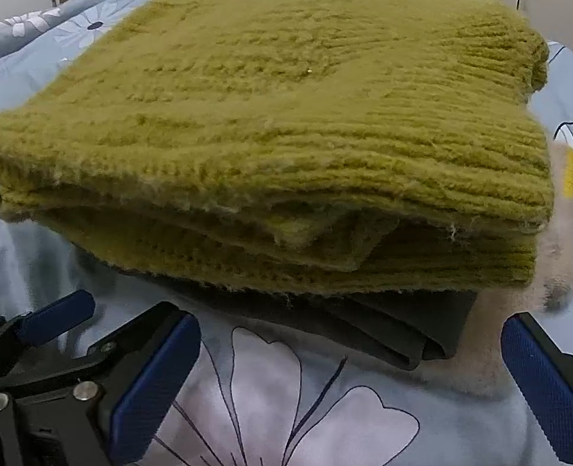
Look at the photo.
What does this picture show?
A folded mustard-green ribbed knit item sits above a folded dark cloth on pale blue floral bedding, with gripper fingers at the lower edges.
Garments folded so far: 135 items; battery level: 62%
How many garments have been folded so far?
135 items
Give me the direct distance from the sweater near 270,121 to the dark garment near 401,323. (in inches)
Looks like 3.8 inches.
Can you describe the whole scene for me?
A thick, folded olive-yellow knit fills the upper part of the view, with a dark folded fabric beneath it. They are over light blue bedding printed with white flowers, and something beige and fuzzy is visible on the right. Black and dark blue gripper parts reach in from the lower left and right.
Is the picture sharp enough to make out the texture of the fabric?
Yes, the ribbed, fuzzy texture of the fabric is fairly easy to see.
